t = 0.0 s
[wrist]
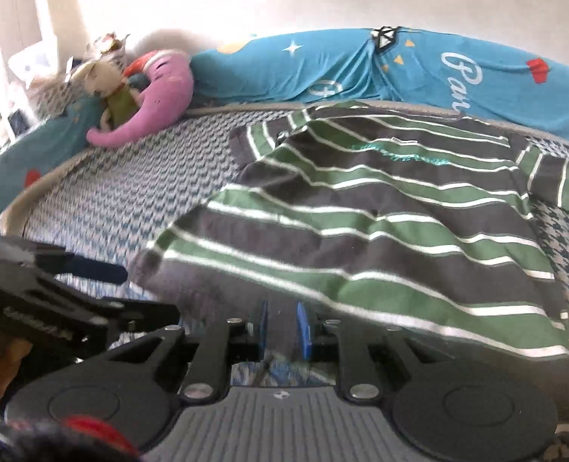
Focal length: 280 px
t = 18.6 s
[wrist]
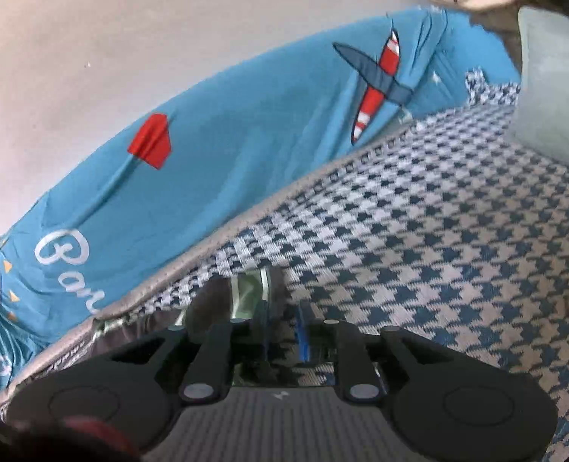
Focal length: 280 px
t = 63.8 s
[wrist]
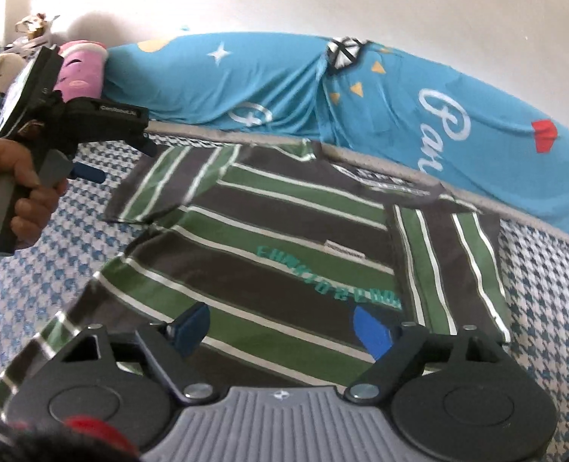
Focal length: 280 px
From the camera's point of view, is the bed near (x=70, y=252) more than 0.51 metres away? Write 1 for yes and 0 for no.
0
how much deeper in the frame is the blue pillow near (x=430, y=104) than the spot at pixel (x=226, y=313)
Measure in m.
~0.117 metres
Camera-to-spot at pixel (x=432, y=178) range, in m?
~0.350 metres
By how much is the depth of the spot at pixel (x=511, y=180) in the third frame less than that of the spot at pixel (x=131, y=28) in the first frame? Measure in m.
0.419 metres
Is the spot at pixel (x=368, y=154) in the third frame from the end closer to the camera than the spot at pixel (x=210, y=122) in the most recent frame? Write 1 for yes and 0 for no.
1
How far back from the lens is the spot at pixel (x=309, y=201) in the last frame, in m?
~0.297 metres
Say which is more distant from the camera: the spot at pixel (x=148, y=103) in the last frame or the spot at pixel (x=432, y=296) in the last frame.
the spot at pixel (x=148, y=103) in the last frame
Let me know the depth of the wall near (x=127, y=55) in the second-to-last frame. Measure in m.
~0.291 metres
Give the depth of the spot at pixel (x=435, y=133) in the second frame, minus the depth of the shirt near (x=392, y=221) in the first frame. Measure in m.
0.076 metres
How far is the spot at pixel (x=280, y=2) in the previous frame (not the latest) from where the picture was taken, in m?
~0.336 metres
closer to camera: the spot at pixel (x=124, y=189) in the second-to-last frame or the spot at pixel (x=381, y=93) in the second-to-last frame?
the spot at pixel (x=124, y=189) in the second-to-last frame
